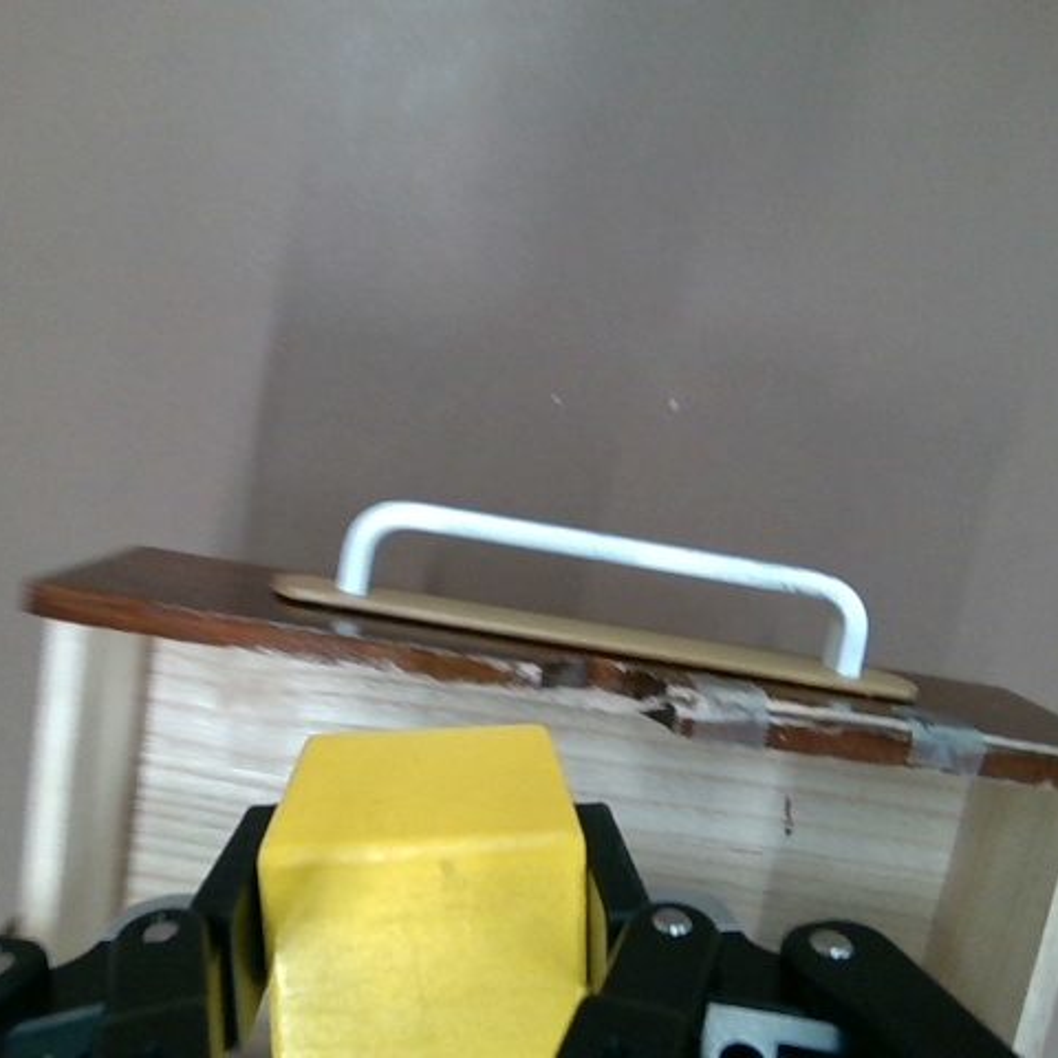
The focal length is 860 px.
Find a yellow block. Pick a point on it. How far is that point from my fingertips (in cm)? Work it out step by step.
Where the fingertips would meet: at (430, 843), depth ≈ 16.4 cm
Yellow block: at (424, 887), depth ≈ 12.5 cm
Ahead = object depth − fingertip depth = 12.5 − 16.4 = -3.9 cm
Right of the fingertips ≈ 0.2 cm
Down from the fingertips ≈ -0.7 cm
Distance = √(ahead² + right² + down²) = √((-3.9)² + 0.2² + (-0.7)²) = 4.0 cm
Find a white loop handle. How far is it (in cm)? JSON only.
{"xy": [400, 516], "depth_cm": 26.1}
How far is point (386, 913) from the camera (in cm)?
12.5
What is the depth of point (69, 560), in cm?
40.8
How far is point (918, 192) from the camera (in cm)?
38.4
